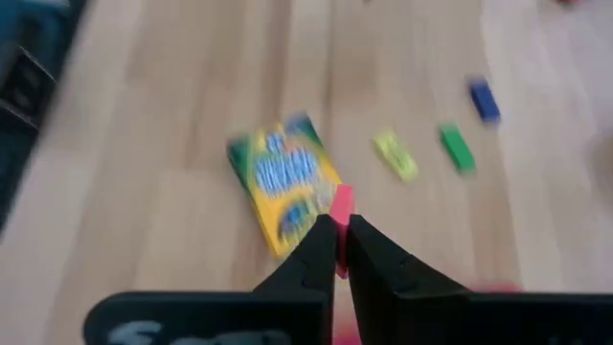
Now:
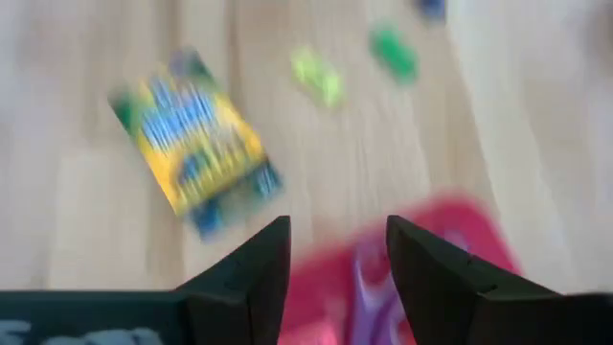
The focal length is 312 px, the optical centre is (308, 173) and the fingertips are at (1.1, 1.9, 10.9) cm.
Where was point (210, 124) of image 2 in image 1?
[313, 180]
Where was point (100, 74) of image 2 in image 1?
[207, 109]
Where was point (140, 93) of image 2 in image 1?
[257, 143]
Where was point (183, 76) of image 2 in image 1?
[296, 136]
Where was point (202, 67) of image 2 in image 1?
[314, 133]
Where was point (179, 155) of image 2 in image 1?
[284, 203]
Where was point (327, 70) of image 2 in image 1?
[404, 150]
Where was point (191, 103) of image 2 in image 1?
[298, 160]
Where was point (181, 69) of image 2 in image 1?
[296, 131]
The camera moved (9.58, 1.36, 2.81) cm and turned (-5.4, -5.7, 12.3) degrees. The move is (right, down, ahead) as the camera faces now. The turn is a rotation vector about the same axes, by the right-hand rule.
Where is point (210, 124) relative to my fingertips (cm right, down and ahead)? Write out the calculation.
Same point in image 1: (313, 180)
Lens distortion: small
With the camera's turn undone = (313, 180) rotated by (5.4, 5.7, -12.3) degrees = (342, 146)
Disparity in x = 342 − 210 = 132 px
Pixels from centre = 342 − 308 = 34 px
Depth = (focal length × move right − pixels from centre × move ahead) / disparity = (312 × 9.58 − 34 × 2.81) / 132 = (2988.96 − 95.54) / 132 = 2893.42 / 132 = 21.9 cm
Right of the camera = (x − centre x) × depth / focal length = (210 − 308) × 21.9 / 312 = -6.9 cm
Down from the camera = (y − centre y) × depth / focal length = (124 − 173) × 21.9 / 312 = -3.4 cm
From the fingertips = (right, down, depth) − fingertips = (-6.9, -3.4, 21.9) − (1.1, 1.9, 10.9) = (-8.0, -5.3, 11.0) cm
Between the fingers? no
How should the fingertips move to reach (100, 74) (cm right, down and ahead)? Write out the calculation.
Same point in image 1: (207, 109)
Lens distortion: small
With the camera's turn undone = (207, 109) rotated by (5.4, 5.7, -12.3) degrees = (224, 100)
Disparity in x = 224 − 100 = 124 px
Pixels from centre = 224 − 308 = -84 px
Depth = (focal length × move right − pixels from centre × move ahead) / disparity = (312 × 9.58 − (-84) × 2.81) / 124 = (2988.96 − (-236.04)) / 124 = 3225 / 124 = 26.0 cm
Right of the camera ≈ -17.6 cm
Down from the camera ≈ -8.4 cm
From the fingertips = (right, down, depth) − fingertips = (-17.6, -8.4, 26.0) − (1.1, 1.9, 10.9) = (-18.7, -10.3, 15.1) cm
Between the fingers? no
